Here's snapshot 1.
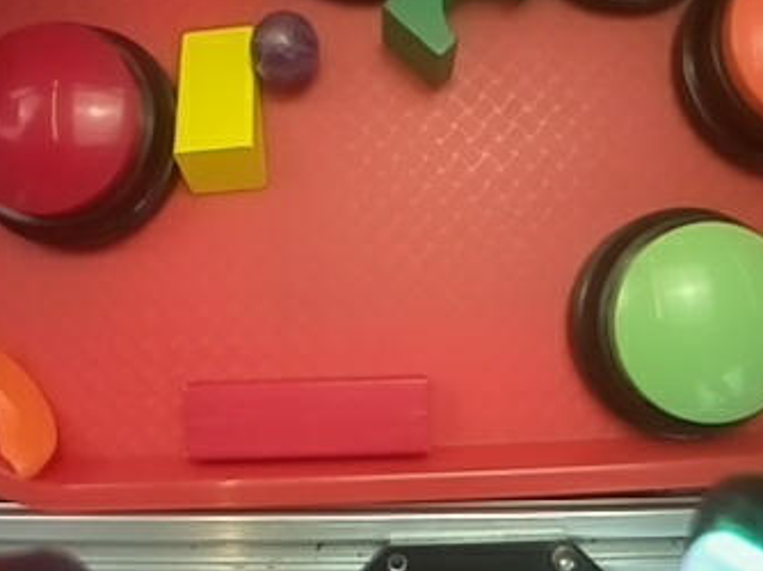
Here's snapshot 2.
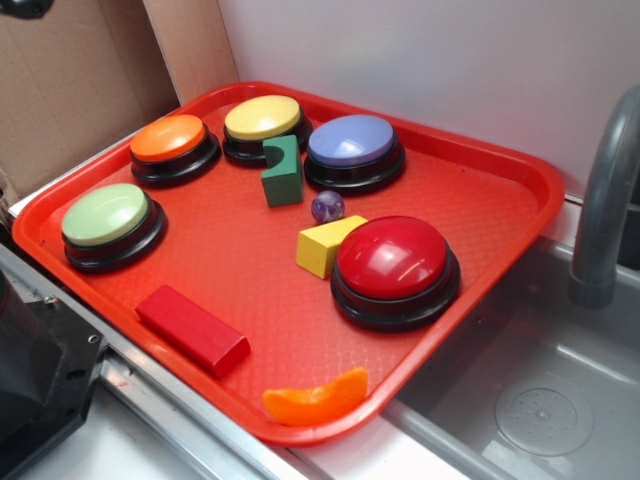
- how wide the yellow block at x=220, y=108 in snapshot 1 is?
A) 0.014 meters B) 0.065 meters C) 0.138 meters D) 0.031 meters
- D) 0.031 meters
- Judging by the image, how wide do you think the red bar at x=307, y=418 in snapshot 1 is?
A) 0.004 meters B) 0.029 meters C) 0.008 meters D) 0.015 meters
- B) 0.029 meters
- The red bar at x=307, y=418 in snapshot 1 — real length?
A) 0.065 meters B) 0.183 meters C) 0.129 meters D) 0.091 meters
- D) 0.091 meters
